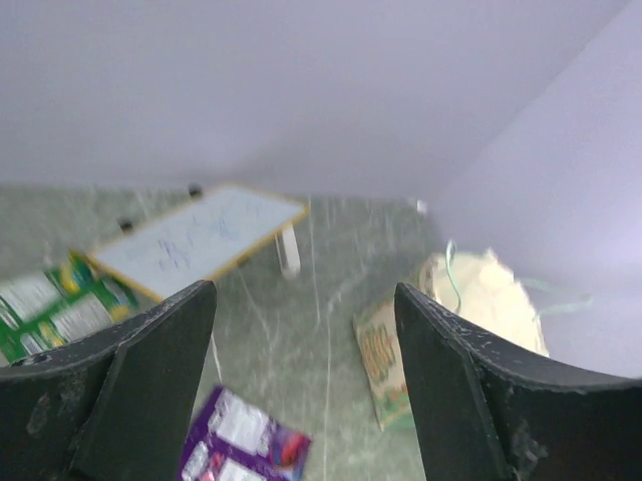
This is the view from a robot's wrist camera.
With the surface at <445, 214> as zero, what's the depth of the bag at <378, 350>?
Estimated -39.4 centimetres.
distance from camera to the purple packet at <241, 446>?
Close to 52.9 centimetres.
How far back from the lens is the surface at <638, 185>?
Its depth is about 67.0 centimetres.
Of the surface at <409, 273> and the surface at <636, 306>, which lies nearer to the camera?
That would be the surface at <636, 306>.
